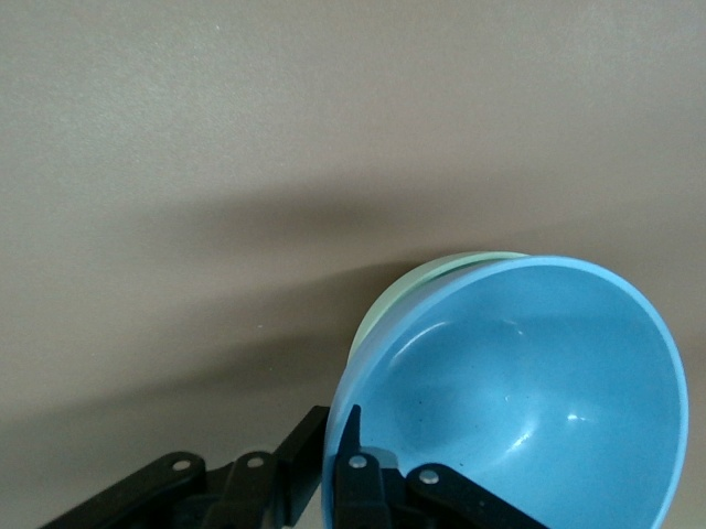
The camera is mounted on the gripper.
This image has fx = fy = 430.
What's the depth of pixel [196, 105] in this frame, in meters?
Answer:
About 0.189 meters from the camera.
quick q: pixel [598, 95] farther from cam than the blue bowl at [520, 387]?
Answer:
Yes.
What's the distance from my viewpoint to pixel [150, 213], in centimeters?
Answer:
19.7 centimeters from the camera.
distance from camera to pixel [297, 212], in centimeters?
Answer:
It's about 21.1 centimeters away.
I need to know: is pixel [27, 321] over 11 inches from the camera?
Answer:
No.
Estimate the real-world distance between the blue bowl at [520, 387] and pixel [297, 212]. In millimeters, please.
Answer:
Around 133 millimeters.
